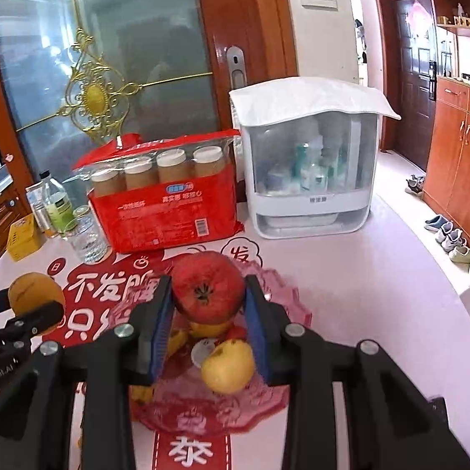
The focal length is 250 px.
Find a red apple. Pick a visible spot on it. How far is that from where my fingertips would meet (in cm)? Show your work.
Where the fingertips would meet: at (210, 285), depth ≈ 12.9 cm
Red apple: at (208, 285), depth ≈ 10.1 cm
Forward = object depth - fingertip depth = 10.1 - 12.9 = -2.8 cm
Right of the fingertips ≈ -0.1 cm
Down from the fingertips ≈ -0.8 cm
Straight-line distance = √(forward² + right² + down²) = √((-2.8)² + (-0.1)² + (-0.8)²) = 2.9 cm
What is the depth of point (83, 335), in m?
0.377
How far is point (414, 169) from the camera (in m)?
2.070
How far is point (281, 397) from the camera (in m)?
0.207
